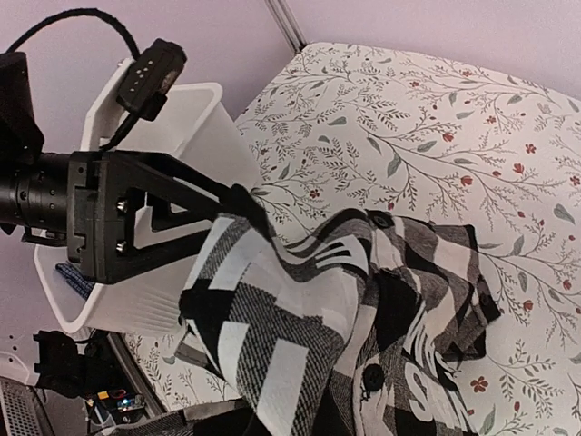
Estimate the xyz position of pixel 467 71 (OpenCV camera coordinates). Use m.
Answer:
(0.285, -0.236, 0.411)

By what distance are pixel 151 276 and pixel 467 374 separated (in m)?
0.352

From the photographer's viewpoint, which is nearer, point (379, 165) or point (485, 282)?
point (485, 282)

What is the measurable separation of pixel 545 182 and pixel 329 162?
297 millimetres

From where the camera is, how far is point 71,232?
5.45 inches

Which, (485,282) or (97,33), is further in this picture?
(97,33)

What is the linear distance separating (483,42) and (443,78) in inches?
3.81

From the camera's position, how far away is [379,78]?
481mm

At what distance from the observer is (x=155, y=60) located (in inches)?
6.39

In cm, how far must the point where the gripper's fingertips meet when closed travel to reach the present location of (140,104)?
16.7

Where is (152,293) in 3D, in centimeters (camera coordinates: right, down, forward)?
(-16.6, 9.2, 33.5)

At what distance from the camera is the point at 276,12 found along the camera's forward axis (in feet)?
1.945

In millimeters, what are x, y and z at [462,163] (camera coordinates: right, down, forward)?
(216, -67, 348)

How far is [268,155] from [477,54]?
39.7cm

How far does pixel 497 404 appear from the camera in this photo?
212mm

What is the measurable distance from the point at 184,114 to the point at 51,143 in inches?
9.63

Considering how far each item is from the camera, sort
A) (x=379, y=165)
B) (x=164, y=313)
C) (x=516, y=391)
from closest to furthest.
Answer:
(x=516, y=391) < (x=164, y=313) < (x=379, y=165)

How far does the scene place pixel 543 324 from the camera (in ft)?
0.742

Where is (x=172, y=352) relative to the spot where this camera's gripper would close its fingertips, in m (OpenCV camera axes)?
(-0.171, 0.142, 0.297)

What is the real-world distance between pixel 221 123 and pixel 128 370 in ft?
1.322

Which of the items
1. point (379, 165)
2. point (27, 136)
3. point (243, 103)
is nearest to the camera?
point (27, 136)

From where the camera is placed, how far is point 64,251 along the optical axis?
1.406ft

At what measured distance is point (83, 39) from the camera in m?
0.366

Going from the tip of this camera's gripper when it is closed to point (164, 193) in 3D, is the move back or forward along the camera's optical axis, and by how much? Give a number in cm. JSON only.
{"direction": "forward", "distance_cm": 5.0}

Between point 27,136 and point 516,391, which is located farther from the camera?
point 516,391

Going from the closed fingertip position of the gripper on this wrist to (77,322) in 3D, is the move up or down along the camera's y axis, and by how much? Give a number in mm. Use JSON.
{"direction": "down", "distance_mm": 57}

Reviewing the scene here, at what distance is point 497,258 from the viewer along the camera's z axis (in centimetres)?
28.0
